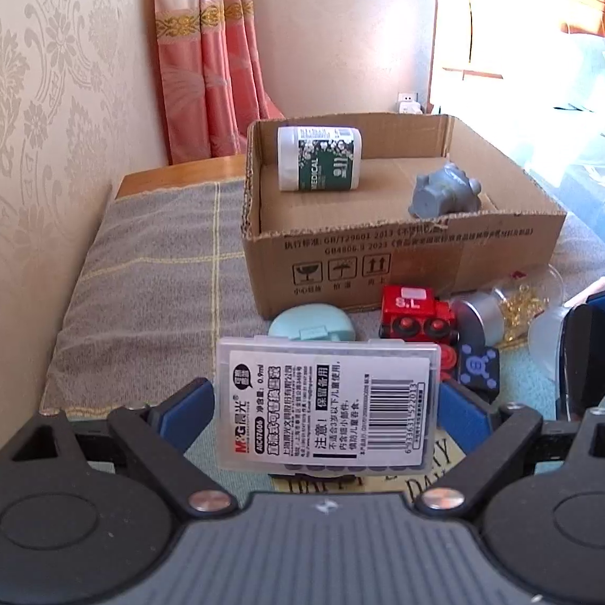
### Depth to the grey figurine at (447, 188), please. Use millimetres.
331 mm.

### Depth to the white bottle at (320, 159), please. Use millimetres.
377 mm.

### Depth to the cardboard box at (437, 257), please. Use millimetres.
279 mm.

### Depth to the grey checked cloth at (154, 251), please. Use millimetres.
350 mm.

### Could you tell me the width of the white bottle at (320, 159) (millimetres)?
83 mm.

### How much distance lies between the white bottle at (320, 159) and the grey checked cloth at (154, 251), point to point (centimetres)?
18.4 cm.

